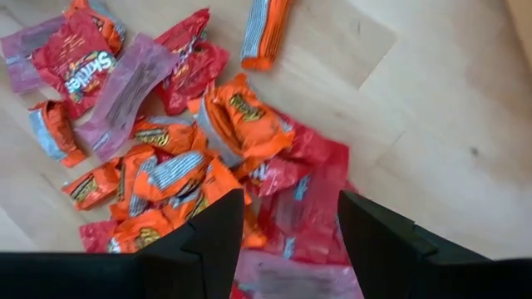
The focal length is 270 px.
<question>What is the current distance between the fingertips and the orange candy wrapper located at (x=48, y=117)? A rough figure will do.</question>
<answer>Close to 271 millimetres.</answer>
